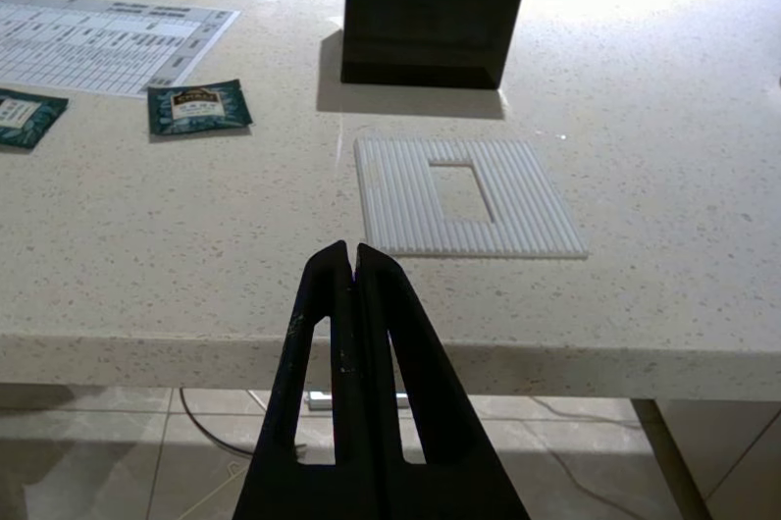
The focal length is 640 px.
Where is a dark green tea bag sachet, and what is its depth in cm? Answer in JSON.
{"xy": [193, 108], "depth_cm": 48.6}
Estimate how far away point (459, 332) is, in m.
0.324
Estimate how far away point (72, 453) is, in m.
1.266
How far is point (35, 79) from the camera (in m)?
0.535
